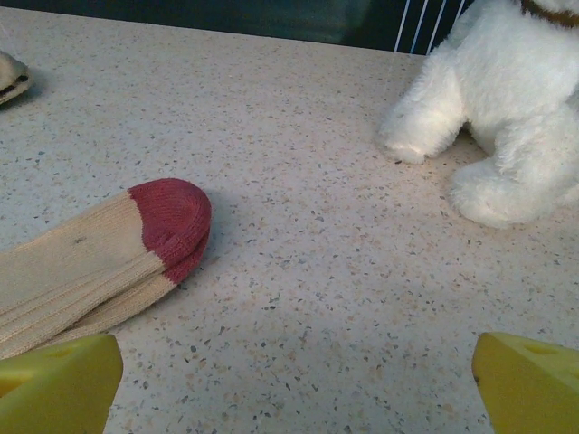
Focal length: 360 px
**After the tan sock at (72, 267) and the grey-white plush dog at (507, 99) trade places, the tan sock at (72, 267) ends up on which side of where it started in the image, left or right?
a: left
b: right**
b

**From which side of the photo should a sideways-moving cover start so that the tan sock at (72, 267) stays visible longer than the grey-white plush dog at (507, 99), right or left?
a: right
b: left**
a

